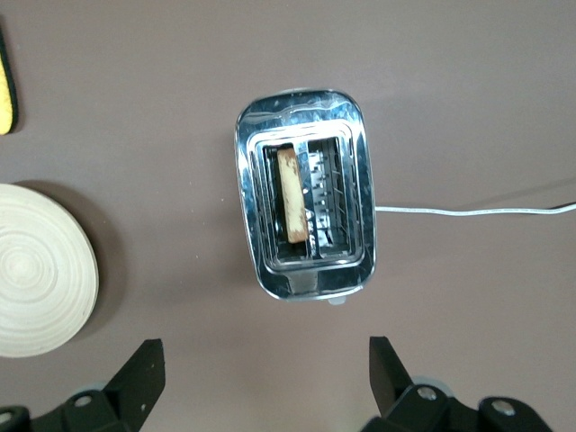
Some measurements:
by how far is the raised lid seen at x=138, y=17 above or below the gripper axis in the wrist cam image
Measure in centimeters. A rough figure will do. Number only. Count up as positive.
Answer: not in view
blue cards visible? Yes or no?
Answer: no
